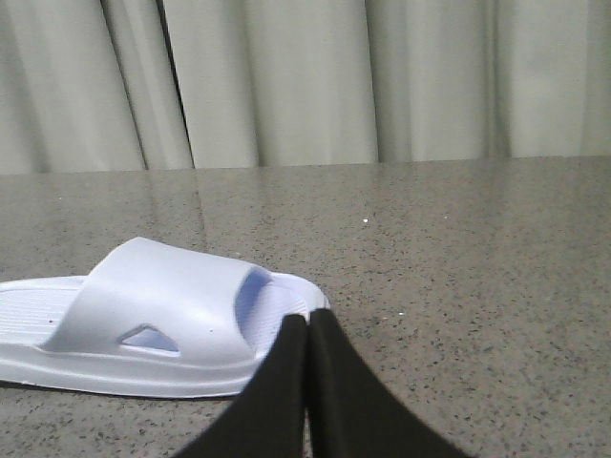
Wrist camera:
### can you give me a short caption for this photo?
a white slipper rests on a speckled surface in front of a pale curtain, with a dark gripper in the foreground.

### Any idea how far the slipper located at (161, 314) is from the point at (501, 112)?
About 51.2 cm.

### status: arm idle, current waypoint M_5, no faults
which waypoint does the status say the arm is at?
it's at waypoint M_5.

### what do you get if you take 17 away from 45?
28

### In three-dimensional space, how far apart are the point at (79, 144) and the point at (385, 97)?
About 46.6 cm.

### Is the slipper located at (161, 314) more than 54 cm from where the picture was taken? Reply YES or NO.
NO.

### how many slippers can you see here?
there's just one slipper.

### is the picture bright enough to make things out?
yes, it's lit well enough to see everything clearly.

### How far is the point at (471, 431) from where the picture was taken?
About 20.7 cm.

